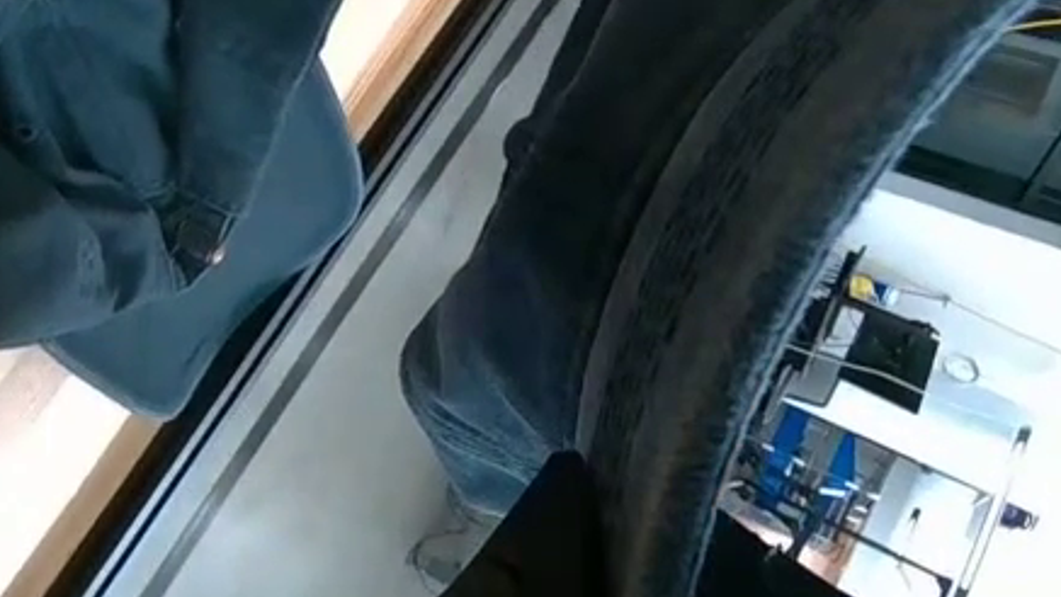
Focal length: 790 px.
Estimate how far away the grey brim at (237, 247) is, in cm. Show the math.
Actual size: about 15.8 cm
Edge pixels: (101, 389), (349, 132)
Size in pixels = sqrt((349 - 101)^2 + (389 - 132)^2) = 357 px
Distance = focal length * actual size / size in pixels = 790 * 15.8 / 357 = 35.0 cm
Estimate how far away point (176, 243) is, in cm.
35.0
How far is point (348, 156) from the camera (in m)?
0.383
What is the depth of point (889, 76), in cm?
6.8
